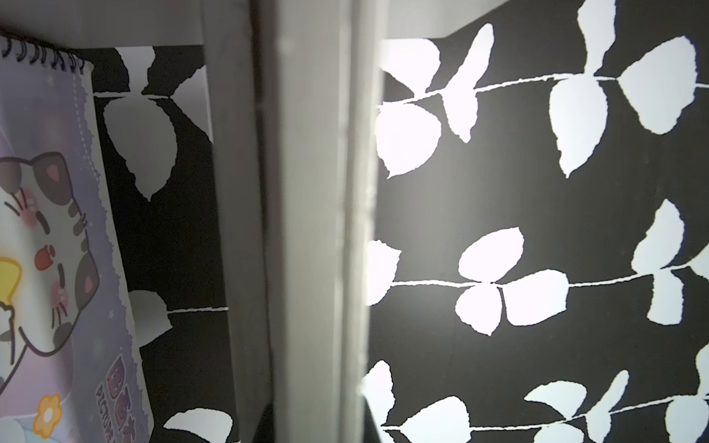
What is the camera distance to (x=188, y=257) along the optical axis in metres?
0.376

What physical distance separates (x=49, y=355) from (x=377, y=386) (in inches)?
15.63

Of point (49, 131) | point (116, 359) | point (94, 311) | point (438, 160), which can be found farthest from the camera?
point (438, 160)

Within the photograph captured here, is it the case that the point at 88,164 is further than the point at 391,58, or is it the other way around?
the point at 391,58

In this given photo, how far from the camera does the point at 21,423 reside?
129 mm

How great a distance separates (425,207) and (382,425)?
0.296 meters

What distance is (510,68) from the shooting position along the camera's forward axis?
412 mm

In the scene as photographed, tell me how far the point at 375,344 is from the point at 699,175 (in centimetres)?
44.8

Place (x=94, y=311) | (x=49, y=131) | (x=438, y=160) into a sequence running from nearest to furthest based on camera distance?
(x=49, y=131), (x=94, y=311), (x=438, y=160)

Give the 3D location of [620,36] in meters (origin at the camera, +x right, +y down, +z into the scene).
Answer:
(0.291, -0.194, 0.431)

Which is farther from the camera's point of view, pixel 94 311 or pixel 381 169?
pixel 381 169

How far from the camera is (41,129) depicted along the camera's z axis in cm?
15.0

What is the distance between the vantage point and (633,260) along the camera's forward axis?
498 mm

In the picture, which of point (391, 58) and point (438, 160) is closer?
point (391, 58)

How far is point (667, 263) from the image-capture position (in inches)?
20.07

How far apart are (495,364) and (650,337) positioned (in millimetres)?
218

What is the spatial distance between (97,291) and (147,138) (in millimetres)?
198

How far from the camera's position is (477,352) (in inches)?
19.01

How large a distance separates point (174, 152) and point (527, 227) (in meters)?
0.432

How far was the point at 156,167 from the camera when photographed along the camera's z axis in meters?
0.342

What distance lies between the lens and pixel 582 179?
45.8cm

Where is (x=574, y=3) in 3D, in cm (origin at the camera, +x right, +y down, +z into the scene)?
(23.4, -22.2, 41.3)

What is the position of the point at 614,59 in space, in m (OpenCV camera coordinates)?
(0.288, -0.171, 0.435)
